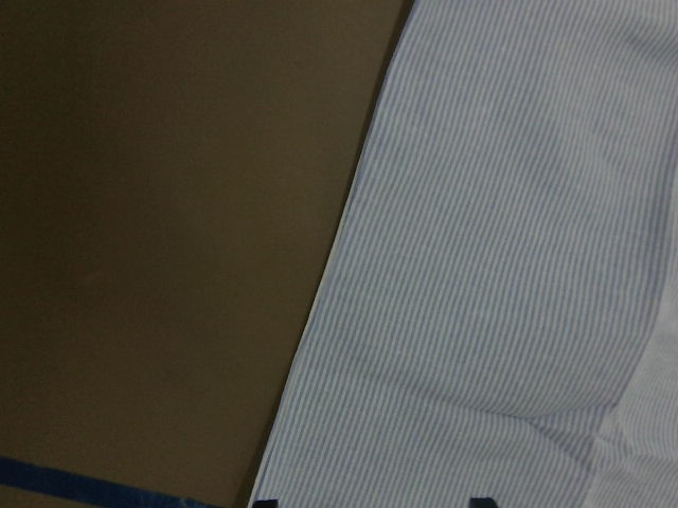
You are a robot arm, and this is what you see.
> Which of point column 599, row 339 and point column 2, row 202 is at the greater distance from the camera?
point column 599, row 339
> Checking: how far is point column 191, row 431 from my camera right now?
7.3 inches
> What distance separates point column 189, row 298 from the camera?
7.2 inches
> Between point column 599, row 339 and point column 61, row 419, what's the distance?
8.3 inches
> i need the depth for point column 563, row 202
8.1 inches
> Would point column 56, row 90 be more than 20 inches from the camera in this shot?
no
